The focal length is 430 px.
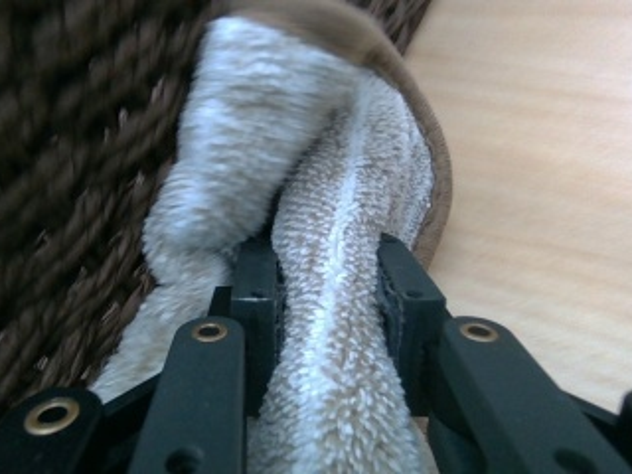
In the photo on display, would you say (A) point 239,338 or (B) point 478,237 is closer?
(A) point 239,338

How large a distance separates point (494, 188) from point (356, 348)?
0.347ft

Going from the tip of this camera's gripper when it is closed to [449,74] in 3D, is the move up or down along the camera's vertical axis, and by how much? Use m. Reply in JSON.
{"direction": "up", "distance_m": 0.080}

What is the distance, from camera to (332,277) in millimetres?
85

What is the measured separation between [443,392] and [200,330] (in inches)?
1.65

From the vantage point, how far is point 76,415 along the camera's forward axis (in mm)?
54

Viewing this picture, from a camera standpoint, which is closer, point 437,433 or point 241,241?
point 437,433

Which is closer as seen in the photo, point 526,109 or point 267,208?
point 267,208

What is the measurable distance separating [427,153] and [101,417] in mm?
108

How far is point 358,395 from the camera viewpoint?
0.07m

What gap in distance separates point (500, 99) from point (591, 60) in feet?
0.14

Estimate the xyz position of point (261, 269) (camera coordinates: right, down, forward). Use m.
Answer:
(-0.011, 0.006, 0.085)

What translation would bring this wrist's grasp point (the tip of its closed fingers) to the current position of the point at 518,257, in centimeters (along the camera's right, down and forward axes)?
(6.4, 0.0, 2.8)

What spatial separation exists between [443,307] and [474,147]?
0.11 m

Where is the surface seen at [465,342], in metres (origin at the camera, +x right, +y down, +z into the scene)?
(0.024, 0.017, 0.071)

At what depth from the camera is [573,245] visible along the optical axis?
0.462 ft

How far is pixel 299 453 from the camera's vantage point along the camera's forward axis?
66 millimetres

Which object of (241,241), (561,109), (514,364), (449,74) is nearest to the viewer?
(514,364)

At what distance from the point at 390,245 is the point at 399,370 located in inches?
1.08

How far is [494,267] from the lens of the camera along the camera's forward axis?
14.0 cm

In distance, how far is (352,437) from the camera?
0.07m

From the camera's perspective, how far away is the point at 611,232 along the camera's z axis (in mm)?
142

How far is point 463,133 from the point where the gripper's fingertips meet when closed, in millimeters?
98

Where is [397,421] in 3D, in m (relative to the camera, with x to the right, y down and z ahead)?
(0.013, 0.031, 0.072)

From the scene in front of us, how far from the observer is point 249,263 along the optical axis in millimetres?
87

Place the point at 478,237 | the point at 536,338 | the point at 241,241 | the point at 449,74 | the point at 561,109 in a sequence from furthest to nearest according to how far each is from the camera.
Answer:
1. the point at 449,74
2. the point at 561,109
3. the point at 478,237
4. the point at 536,338
5. the point at 241,241

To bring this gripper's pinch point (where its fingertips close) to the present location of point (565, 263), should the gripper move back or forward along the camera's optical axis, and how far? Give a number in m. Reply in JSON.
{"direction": "forward", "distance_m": 0.025}
